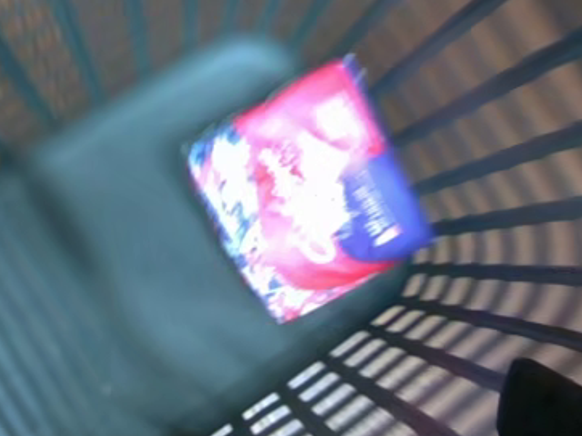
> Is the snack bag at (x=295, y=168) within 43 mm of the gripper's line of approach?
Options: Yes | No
No
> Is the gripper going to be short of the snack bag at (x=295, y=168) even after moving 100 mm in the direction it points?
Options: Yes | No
Yes
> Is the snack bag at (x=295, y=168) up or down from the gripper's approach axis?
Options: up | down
down
